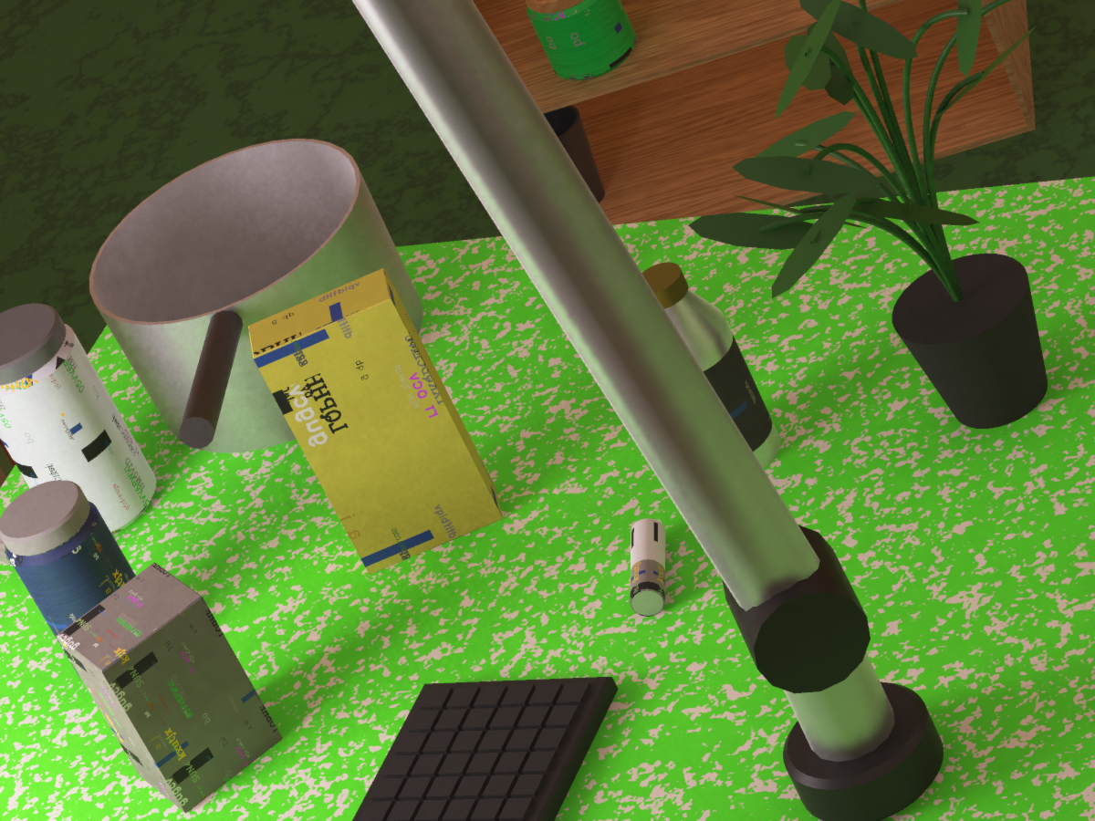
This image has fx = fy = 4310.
viewer distance to the point at <952, 685>:
242 cm
depth of the jar at <67, 417>:
282 cm
the point at <1002, 781> depth value:
234 cm
depth of the box at <375, 420>:
267 cm
nearest pick (the pot at <226, 260>, the point at <707, 770>):
The point at <707, 770>
camera-to-point at <293, 568> distance:
276 cm
depth of the point at <2, 459>:
402 cm
